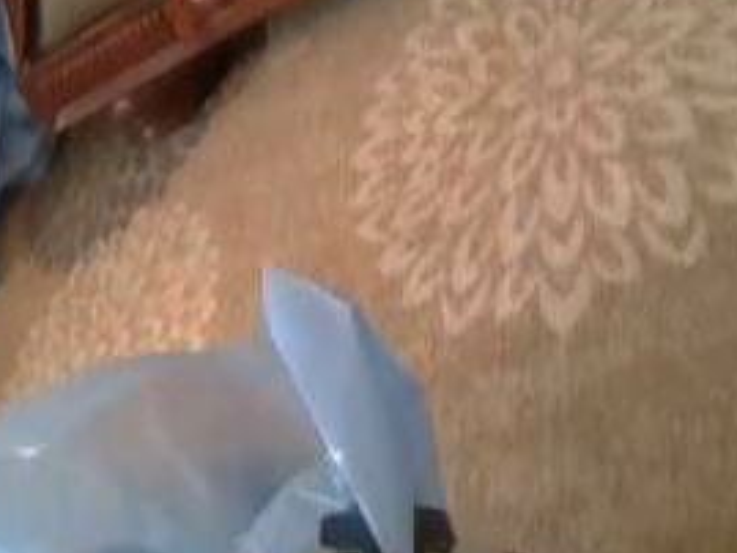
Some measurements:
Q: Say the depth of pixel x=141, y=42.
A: Looks like 106.7 centimeters.
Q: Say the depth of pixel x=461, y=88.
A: Looks like 91.7 centimeters.
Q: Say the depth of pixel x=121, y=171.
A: Looks like 121.0 centimeters.
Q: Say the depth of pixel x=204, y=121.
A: Looks like 116.1 centimeters.
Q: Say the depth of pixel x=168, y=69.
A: Looks like 115.5 centimeters.
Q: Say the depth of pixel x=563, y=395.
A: Looks like 67.6 centimeters.
